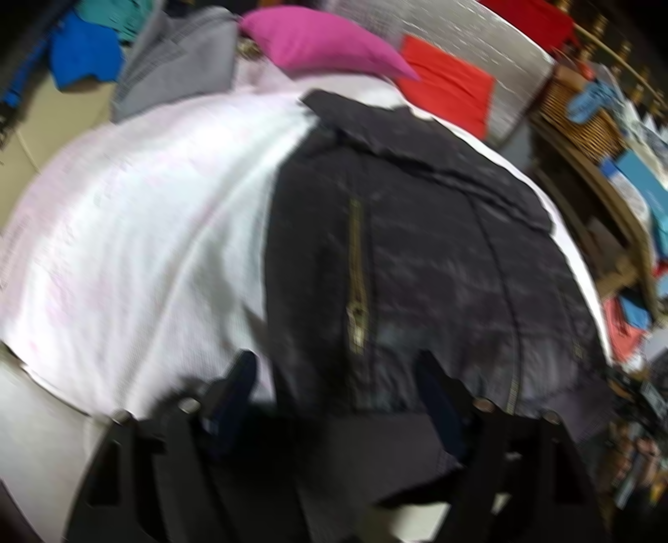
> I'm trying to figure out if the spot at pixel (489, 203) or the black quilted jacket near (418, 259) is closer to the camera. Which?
The black quilted jacket near (418, 259).
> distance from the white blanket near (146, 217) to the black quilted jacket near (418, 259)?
About 24.8 cm.
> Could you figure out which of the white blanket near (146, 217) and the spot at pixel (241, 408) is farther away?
The white blanket near (146, 217).
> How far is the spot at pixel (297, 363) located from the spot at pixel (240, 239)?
About 10.5 cm.
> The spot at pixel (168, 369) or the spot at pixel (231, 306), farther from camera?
The spot at pixel (231, 306).
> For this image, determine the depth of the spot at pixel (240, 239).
About 18.9 cm.
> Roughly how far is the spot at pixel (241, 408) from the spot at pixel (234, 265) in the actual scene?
About 11.7 cm.
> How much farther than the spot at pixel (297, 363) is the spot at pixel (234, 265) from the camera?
About 2.9 cm.
